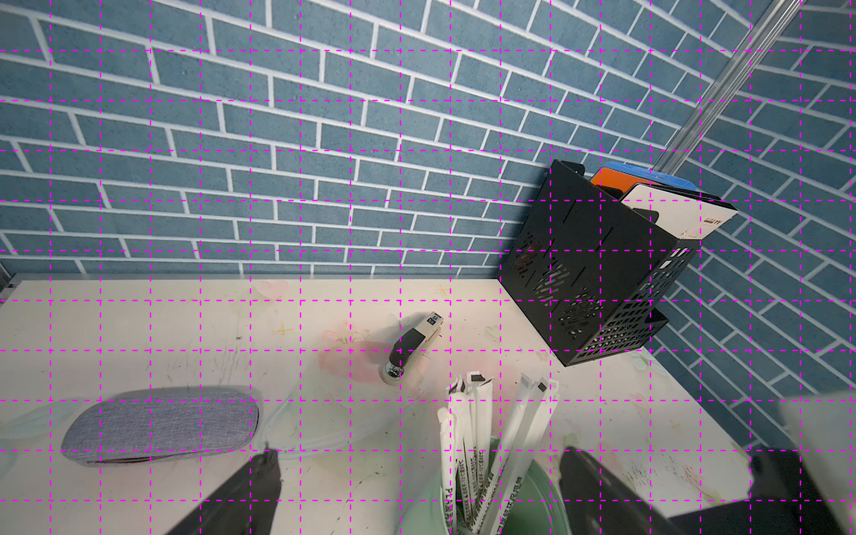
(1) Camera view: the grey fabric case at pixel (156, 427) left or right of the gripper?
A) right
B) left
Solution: B)
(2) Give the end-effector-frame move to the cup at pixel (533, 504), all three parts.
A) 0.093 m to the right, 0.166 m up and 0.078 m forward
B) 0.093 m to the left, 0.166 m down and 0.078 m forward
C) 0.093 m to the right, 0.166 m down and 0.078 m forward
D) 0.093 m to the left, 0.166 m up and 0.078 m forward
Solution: C)
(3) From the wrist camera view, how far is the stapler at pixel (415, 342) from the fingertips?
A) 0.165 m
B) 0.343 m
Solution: B)
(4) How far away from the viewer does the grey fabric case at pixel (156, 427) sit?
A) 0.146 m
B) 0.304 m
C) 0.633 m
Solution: B)
